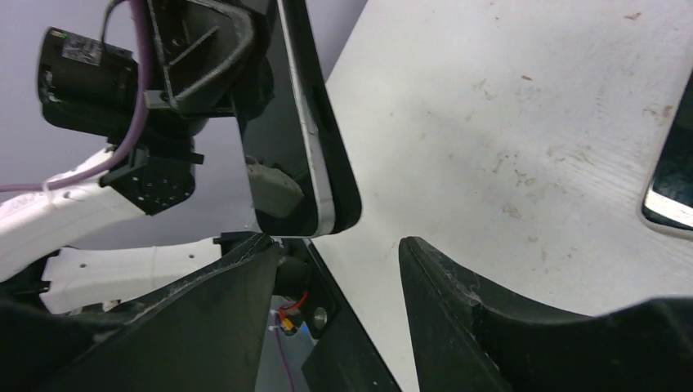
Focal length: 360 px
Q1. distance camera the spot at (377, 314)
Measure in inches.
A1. Estimated at 17.4 in.

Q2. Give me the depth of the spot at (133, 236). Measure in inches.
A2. Looks like 29.1 in.

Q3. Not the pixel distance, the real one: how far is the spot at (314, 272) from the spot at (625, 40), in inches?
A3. Roughly 18.2 in.

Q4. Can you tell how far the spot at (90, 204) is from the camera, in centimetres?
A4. Around 32.6 cm.

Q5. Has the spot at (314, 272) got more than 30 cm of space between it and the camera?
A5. yes

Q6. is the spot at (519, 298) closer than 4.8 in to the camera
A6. yes

